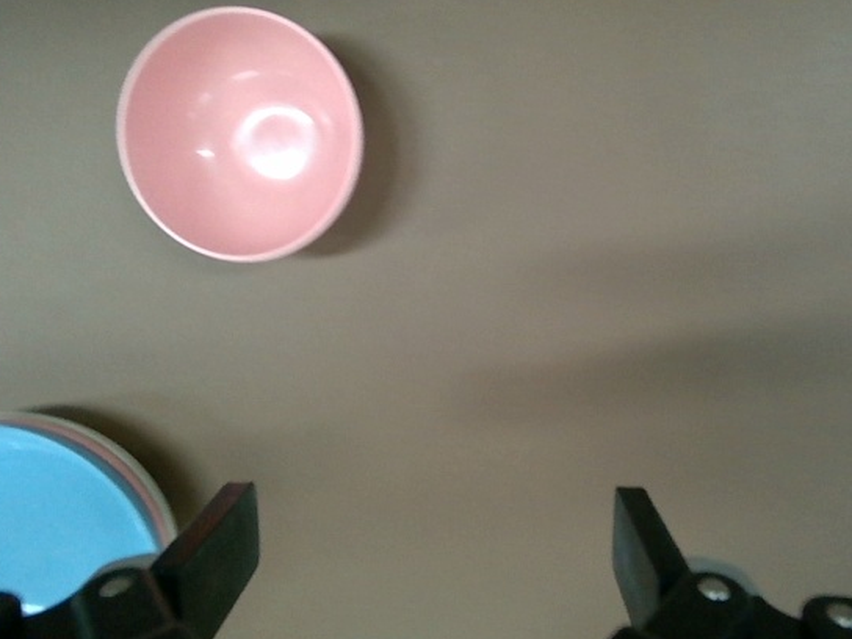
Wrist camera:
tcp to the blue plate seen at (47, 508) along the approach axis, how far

0.236 metres.

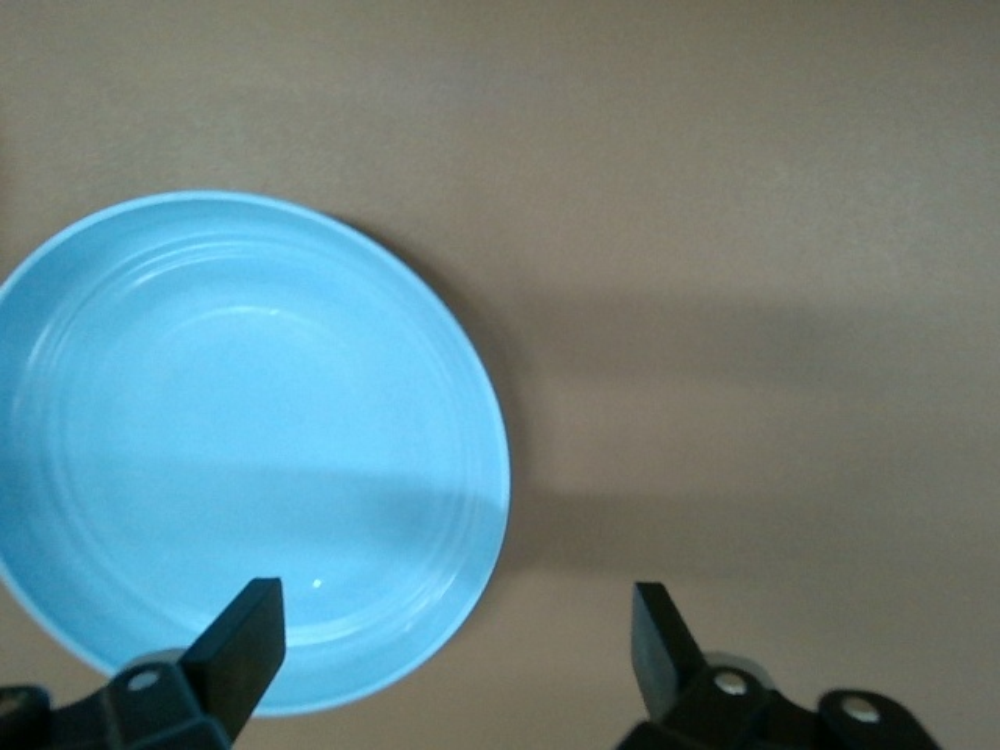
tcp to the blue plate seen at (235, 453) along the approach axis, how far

0.071 metres.

